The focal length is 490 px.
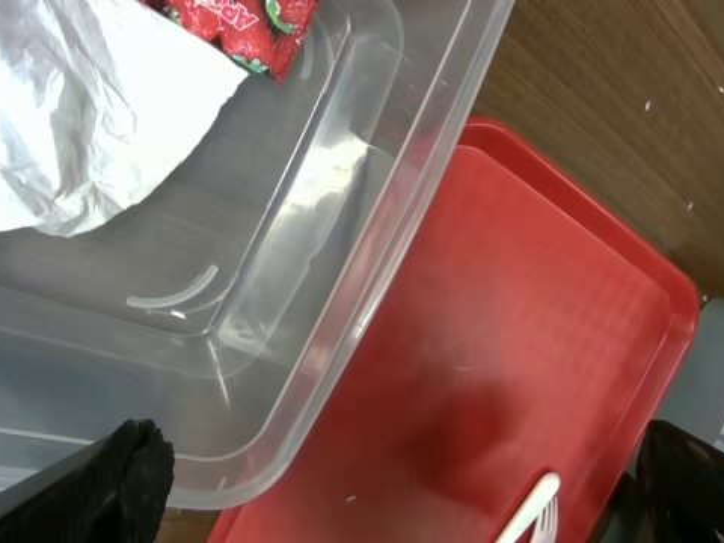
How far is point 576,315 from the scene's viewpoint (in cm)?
32.6

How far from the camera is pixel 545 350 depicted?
0.322 meters

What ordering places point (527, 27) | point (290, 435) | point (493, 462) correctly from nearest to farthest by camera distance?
point (290, 435), point (527, 27), point (493, 462)

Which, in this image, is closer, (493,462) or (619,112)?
(619,112)

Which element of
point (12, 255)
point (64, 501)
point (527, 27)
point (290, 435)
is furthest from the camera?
point (527, 27)

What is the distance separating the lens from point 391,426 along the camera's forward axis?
0.286m

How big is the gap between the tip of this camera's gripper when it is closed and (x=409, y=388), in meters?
0.194

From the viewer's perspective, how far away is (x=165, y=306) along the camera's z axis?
0.221m

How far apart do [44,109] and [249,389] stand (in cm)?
14.1

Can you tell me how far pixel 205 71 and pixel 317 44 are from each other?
51mm

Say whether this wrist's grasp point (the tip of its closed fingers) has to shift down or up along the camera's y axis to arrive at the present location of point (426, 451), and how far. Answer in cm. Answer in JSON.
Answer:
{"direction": "down", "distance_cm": 7.8}

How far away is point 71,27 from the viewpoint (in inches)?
6.67

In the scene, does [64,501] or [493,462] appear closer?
[64,501]

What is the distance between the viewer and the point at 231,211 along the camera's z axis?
22.2 cm

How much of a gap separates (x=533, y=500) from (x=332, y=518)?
0.517ft

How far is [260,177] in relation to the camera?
0.224m

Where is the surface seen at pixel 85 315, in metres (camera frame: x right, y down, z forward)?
(-0.112, 0.018, 0.209)

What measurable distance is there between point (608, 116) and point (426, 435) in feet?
0.755

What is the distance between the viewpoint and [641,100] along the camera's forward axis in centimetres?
30.4

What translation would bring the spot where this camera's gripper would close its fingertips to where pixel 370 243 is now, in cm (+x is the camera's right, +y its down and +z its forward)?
(-0.5, -4.2, 4.9)

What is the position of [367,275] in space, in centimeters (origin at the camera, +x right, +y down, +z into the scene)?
(0.2, 0.1, 14.0)

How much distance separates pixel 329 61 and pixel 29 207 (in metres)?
0.130

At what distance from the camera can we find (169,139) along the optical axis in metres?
0.196

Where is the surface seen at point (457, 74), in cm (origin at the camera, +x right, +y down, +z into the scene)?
(2.8, -5.8, 14.2)

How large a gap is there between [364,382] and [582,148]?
0.195 meters

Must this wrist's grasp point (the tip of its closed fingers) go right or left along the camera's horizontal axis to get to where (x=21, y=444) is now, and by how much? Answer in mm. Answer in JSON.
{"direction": "left", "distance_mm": 95}

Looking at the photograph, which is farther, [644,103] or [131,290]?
[644,103]
